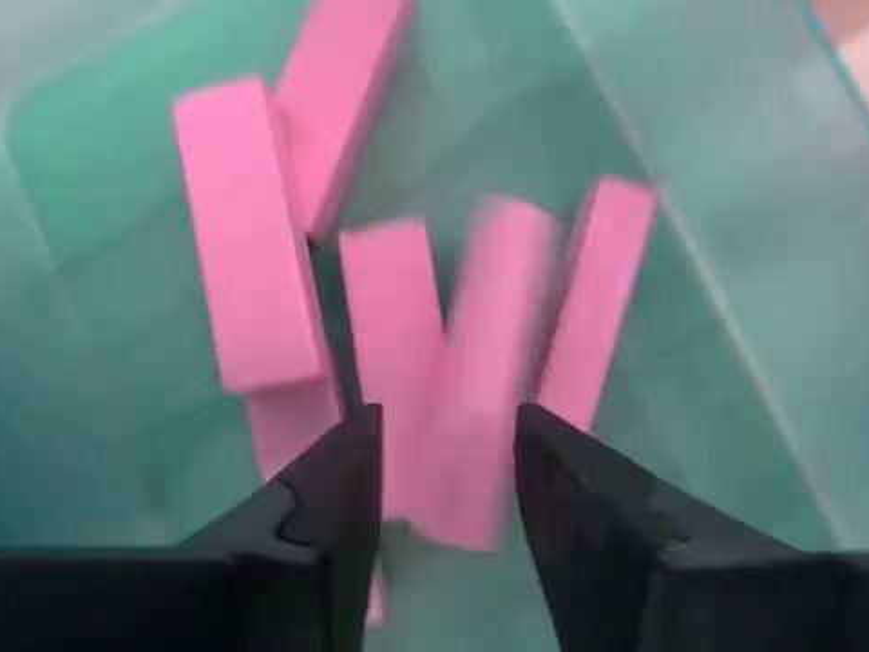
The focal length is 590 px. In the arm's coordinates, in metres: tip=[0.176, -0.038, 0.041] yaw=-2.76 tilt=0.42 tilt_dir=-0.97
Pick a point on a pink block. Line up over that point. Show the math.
Pink block: at (350, 42)
Going straight down, the gripper lands at: (456, 419)
Gap right in the picture ≈ -0.027 m
Gap up in the picture ≈ 0.101 m
Picture right, in the arm's axes = (cos(yaw), sin(yaw)) = (cos(-2.76), sin(-2.76)) = (-0.928, -0.372)
Picture up, in the arm's axes = (-sin(yaw), cos(yaw)) = (0.372, -0.928)
Move = gap right · picture right + gap up · picture up = -0.027 · (-0.928, -0.372) + 0.101 · (0.372, -0.928) = (0.063, -0.084) m
Goal = tip + move = (0.176, -0.038) + (0.063, -0.084) = (0.239, -0.122) m
Length of the move = √(0.063² + (-0.084)²) = 0.105 m
Lined up before the move (within 0.02 m)? 0.105 ≥ 0.02, so no
